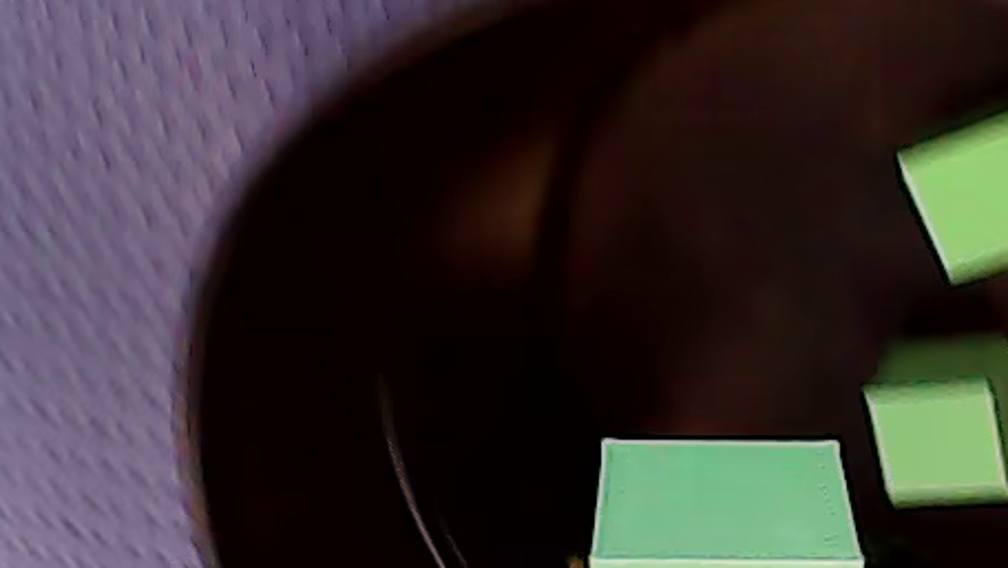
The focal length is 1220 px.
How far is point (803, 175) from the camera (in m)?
0.23
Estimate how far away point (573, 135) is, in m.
0.23
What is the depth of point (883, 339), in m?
0.24
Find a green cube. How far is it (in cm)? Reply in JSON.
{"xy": [945, 409], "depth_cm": 21.0}
